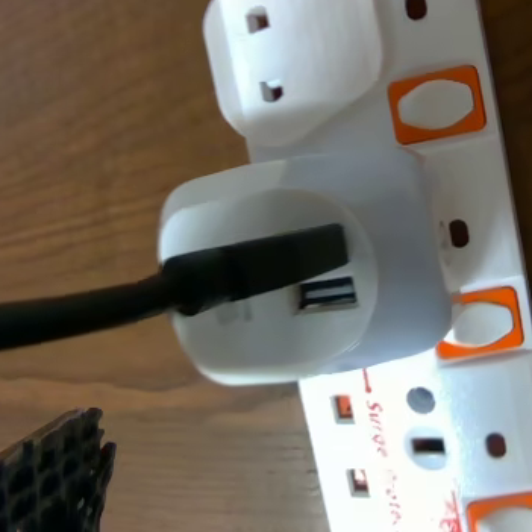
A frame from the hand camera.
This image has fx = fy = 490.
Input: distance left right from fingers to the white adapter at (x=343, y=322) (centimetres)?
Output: right: 0.3 centimeters
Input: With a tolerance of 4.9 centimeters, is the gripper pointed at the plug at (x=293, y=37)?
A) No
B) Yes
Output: A)
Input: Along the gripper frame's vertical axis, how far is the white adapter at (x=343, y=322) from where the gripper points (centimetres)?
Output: up: 2.0 centimeters
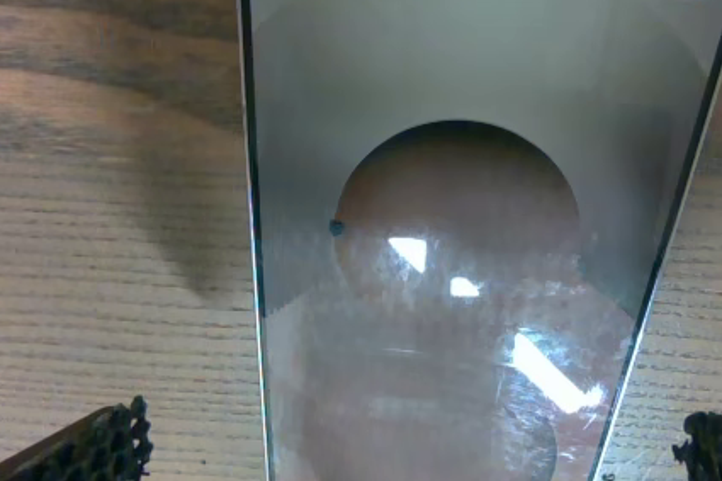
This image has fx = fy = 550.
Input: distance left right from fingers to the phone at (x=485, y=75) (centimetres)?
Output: right: 1.1 centimeters
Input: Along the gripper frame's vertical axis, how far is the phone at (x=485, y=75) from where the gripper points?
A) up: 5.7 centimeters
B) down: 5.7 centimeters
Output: A)
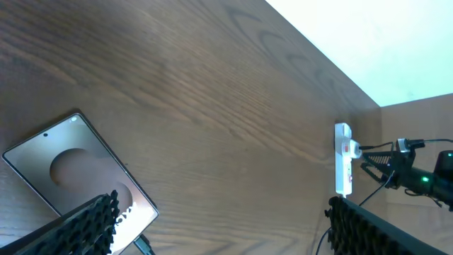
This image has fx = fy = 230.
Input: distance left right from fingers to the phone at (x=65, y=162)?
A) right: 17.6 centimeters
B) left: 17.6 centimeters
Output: B)
